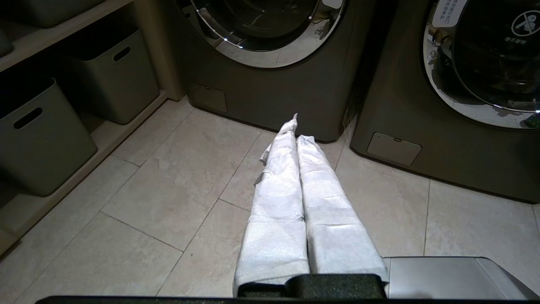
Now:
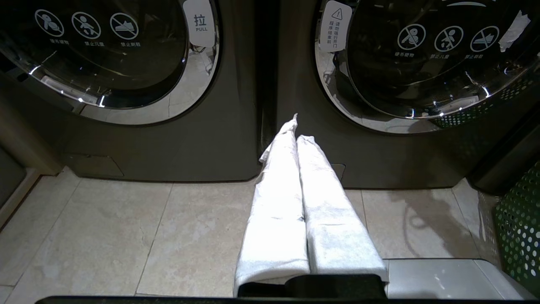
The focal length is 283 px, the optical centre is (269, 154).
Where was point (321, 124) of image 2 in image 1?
[411, 99]
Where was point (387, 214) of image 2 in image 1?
[452, 206]
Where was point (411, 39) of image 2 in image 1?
[527, 25]
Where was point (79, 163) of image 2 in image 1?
[199, 92]
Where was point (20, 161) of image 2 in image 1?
[159, 84]
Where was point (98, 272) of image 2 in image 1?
[194, 176]
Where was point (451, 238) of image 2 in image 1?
[516, 247]
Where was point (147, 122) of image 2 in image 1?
[264, 66]
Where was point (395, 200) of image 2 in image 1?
[464, 197]
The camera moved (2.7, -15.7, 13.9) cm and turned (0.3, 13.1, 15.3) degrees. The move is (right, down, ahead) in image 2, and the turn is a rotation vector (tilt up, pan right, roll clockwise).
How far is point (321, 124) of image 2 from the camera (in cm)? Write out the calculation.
Same point in image 1: (411, 99)
Lens distortion: small
With the camera's turn undone = (411, 99) rotated by (-0.3, -13.1, -15.3) degrees = (320, 80)
Shift in y = 80 - 124 = -44 px
Pixels from centre = 80 - 154 = -74 px
Depth = (focal length * move down - pixels from centre * move ahead) / shift = (283 * (-15.7) - (-74) * 13.9) / (-44) = (-4443.1 - (-1028.6)) / (-44) = -3414.5 / (-44) = 77.6 cm
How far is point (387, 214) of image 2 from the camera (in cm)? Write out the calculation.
Same point in image 1: (452, 206)
Lens distortion: small
With the camera's turn undone = (452, 206) rotated by (-0.3, -13.1, -15.3) degrees = (378, 165)
Shift in y = 165 - 214 = -49 px
Pixels from centre = 165 - 154 = 11 px
Depth = (focal length * move down - pixels from centre * move ahead) / shift = (283 * (-15.7) - 11 * 13.9) / (-49) = (-4443.1 - 152.9) / (-49) = -4596 / (-49) = 93.8 cm
